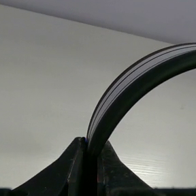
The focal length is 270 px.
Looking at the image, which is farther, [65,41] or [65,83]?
[65,41]

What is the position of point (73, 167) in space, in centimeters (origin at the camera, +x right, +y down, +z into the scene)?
(-0.9, 2.6, 9.7)

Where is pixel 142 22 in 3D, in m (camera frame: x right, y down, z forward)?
(0.110, -0.183, 0.663)

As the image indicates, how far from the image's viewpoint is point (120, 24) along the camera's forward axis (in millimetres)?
672

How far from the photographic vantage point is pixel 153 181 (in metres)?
0.52

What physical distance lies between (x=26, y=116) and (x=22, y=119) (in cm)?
1.0

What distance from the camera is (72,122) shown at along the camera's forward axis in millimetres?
528

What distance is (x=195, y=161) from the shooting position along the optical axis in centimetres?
56.3

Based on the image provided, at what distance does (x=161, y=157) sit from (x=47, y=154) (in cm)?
23.5

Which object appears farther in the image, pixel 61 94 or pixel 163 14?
pixel 163 14

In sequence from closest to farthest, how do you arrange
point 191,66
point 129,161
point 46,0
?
point 191,66, point 129,161, point 46,0

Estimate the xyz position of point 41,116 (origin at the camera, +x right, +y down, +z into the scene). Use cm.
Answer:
(-11.0, 3.7, 51.7)

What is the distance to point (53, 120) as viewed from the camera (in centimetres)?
52.0

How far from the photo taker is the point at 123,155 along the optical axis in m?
0.53

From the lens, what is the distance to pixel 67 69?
584 mm

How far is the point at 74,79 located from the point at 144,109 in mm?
167

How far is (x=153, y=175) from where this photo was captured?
52.2 cm

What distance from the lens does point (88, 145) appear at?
12.3 cm

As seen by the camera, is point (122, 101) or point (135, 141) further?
point (135, 141)

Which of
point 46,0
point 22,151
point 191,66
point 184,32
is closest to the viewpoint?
point 191,66

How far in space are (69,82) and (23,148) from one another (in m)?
0.17

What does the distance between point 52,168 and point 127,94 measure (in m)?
0.04

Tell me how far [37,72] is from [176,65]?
47.7 centimetres
